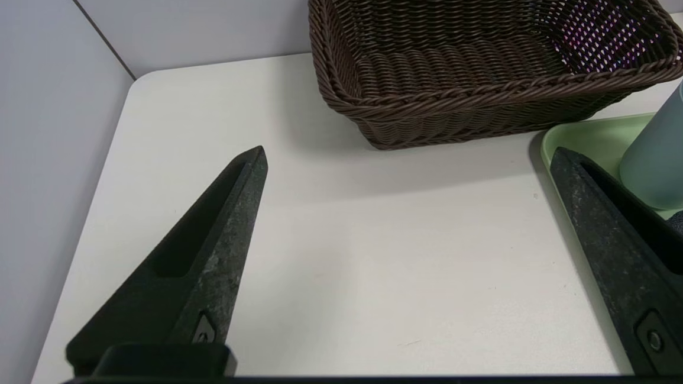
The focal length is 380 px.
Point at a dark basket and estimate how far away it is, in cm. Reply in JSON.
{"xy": [497, 47], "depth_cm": 43.8}
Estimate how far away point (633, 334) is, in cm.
8.2
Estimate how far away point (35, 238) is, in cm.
30.4
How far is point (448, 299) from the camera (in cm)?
29.4
